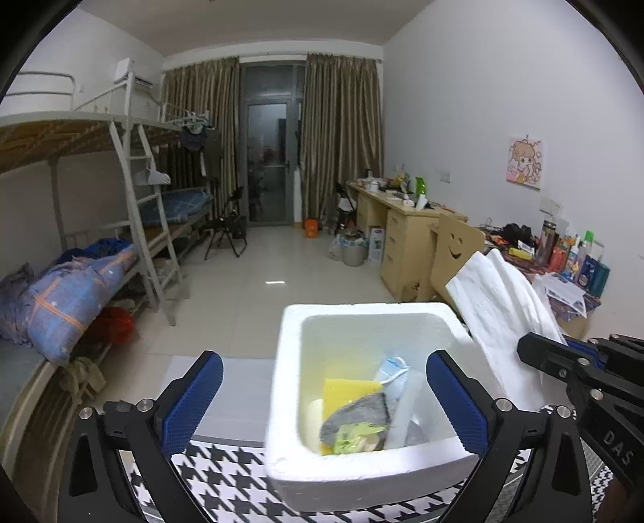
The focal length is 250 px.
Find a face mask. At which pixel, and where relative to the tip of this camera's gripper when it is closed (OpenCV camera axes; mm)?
[392,367], offset (74, 59, 117)

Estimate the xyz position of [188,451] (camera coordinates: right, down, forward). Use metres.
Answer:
(-0.170, 0.216, 0.221)

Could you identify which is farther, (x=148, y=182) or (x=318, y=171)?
(x=318, y=171)

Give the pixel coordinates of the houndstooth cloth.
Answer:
(226, 491)

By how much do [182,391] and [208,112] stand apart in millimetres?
3787

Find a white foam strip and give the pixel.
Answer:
(407, 414)

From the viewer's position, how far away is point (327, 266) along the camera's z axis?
2489mm

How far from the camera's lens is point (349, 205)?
115.33 inches

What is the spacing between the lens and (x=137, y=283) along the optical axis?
1.762 metres

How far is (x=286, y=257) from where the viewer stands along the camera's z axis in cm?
266.7

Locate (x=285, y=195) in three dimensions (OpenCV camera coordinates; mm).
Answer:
(-574, -1282, 3570)

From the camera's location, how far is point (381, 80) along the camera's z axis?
9.074 feet

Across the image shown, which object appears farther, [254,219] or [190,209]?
[254,219]

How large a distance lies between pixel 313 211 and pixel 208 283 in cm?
196.7

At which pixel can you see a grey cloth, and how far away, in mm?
[362, 414], 230 mm

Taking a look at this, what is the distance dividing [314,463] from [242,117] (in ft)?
12.735

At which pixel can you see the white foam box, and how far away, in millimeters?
[362,474], 102 millimeters

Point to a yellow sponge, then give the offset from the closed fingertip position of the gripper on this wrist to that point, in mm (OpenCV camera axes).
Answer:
(345, 396), offset (24, 94, 121)

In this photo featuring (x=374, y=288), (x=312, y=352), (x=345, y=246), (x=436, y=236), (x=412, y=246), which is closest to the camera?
(x=312, y=352)

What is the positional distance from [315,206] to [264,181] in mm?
879

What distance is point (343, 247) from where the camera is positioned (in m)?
2.447

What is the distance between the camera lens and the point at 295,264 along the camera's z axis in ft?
8.230

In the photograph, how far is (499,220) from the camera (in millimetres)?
1325
